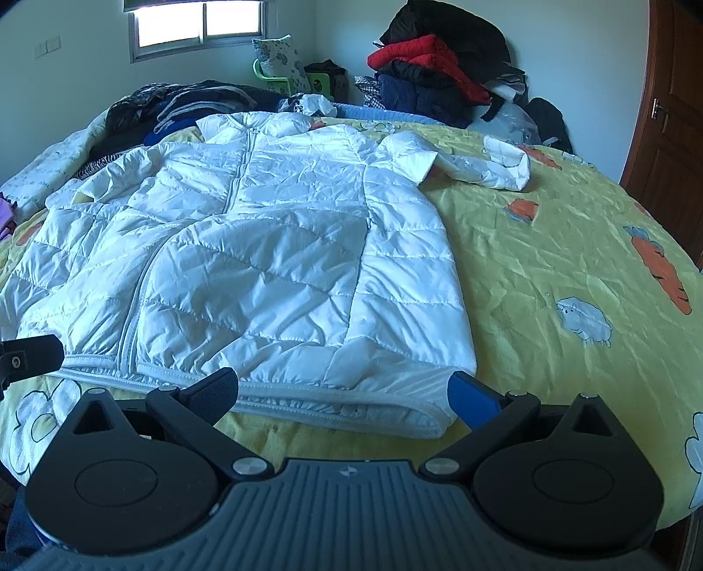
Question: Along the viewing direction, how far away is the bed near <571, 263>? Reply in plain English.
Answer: In this image, the depth of the bed near <571, 263> is roughly 336mm.

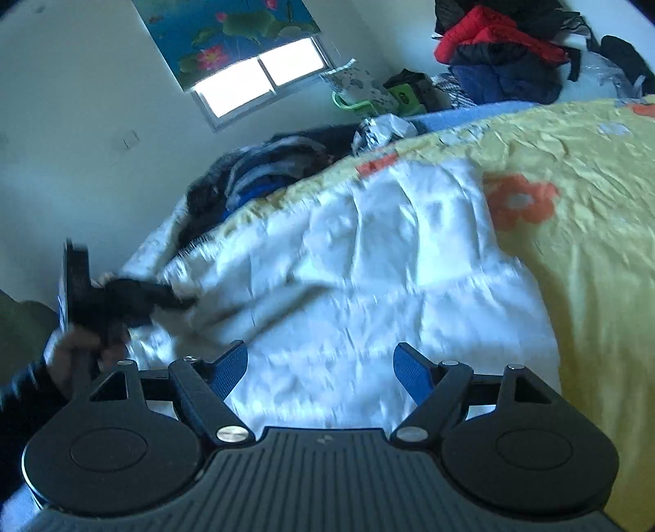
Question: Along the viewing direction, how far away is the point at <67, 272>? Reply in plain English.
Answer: In this image, the depth of the point at <67, 272> is roughly 239mm.

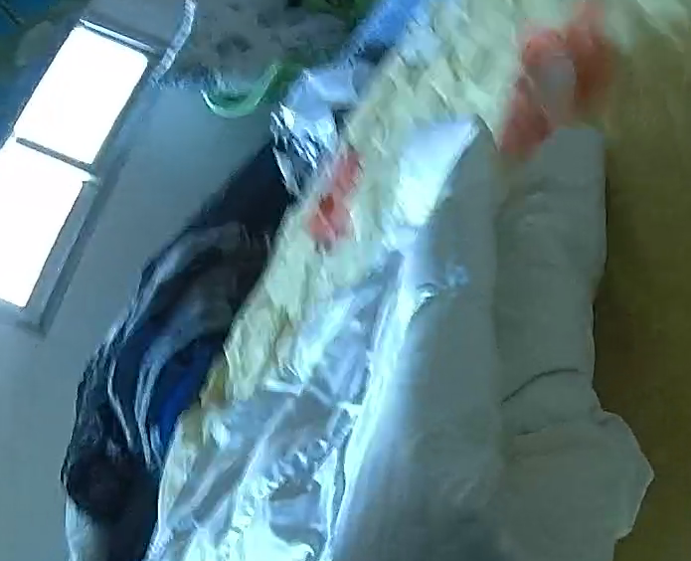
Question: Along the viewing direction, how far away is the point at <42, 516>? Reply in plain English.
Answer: In this image, the depth of the point at <42, 516> is roughly 1985mm.

